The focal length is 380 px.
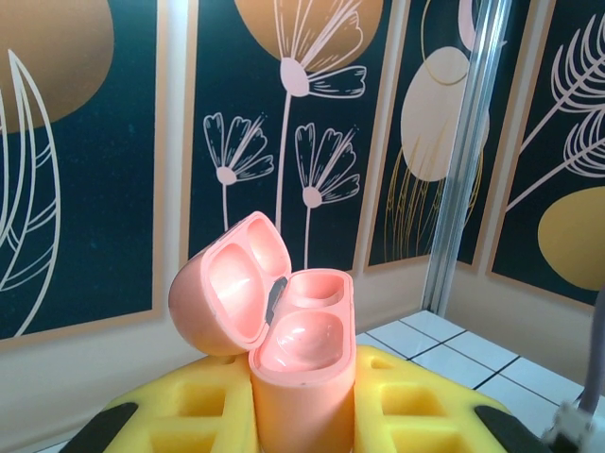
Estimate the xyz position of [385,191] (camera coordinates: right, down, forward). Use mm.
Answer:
(152, -68, 674)

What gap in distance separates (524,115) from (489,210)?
0.191 m

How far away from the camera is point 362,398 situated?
66 millimetres

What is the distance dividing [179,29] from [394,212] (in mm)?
475

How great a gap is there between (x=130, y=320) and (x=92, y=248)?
101mm

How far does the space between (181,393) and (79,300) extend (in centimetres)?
39.6

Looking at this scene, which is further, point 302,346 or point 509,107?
point 509,107

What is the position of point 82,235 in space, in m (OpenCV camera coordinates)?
(-0.225, 0.007, 0.384)

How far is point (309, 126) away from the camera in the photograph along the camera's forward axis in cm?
53.1

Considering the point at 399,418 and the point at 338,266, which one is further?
the point at 338,266

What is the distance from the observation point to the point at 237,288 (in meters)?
0.082

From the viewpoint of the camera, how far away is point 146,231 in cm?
42.5

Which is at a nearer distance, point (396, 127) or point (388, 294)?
point (396, 127)

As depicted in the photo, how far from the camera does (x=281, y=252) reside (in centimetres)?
11.8

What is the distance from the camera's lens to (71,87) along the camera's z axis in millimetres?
346

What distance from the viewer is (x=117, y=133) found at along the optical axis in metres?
0.380

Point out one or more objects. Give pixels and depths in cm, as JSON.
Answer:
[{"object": "case", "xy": [304, 344], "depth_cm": 8.1}]

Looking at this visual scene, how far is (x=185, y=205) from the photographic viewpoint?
0.446 metres
